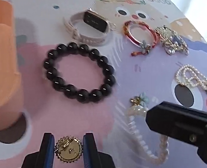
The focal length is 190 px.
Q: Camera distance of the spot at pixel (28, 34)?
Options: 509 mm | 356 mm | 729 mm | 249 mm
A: 249 mm
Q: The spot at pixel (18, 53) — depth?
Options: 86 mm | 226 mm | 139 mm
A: 226 mm
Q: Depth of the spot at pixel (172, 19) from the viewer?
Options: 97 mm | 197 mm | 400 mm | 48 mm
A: 400 mm
